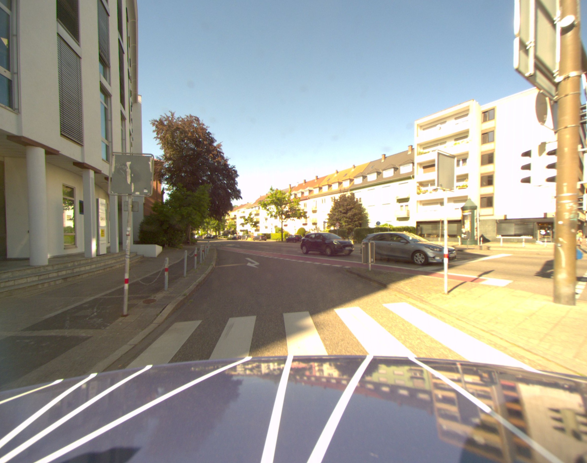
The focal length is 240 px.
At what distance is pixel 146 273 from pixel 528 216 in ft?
127

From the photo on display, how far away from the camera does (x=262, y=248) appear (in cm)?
2547

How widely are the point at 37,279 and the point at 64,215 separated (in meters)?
5.10

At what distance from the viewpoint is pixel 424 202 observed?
3563 centimetres

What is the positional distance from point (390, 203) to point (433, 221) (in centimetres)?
775

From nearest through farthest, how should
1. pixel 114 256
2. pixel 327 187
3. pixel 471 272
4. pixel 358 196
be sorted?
pixel 471 272 → pixel 114 256 → pixel 358 196 → pixel 327 187

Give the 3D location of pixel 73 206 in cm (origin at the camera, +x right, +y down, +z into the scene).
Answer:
(-982, -112, 1040)

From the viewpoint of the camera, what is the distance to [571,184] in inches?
169

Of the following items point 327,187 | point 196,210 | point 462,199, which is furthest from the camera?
point 327,187

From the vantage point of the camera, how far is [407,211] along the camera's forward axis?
36610mm

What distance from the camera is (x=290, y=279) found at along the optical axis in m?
8.39

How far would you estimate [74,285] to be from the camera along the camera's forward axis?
7071mm

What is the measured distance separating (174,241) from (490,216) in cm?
3831

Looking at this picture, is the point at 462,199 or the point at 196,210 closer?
the point at 196,210

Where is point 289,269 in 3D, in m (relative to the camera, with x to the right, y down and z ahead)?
(-0.17, 1.74, 10.83)

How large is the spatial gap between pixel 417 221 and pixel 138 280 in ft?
121

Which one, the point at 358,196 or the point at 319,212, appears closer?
the point at 358,196

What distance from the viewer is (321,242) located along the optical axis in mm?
15235

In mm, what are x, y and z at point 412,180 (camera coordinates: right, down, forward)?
(18332, -7777, 36614)

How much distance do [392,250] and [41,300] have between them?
12.0 metres

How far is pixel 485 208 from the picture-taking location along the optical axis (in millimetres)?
31328

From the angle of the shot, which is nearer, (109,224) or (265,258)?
(109,224)

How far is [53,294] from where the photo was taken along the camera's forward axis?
6.11m
